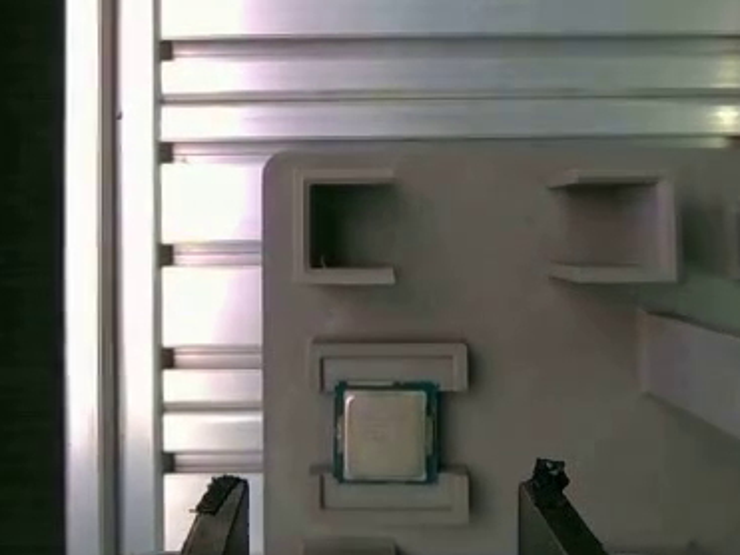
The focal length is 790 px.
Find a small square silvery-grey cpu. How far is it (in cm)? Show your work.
Location: (385, 424)
Opposite edges: (336, 433), (435, 433)
Span in pixels = 435 - 336 = 99 px
Actual span ≈ 3.6 cm
Distance from the camera = focal length · actual span / span in pixels = 790 · 3.6 / 99 = 28.7 cm
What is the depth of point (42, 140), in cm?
118.0
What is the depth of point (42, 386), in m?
1.167
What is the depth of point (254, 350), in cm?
30.7
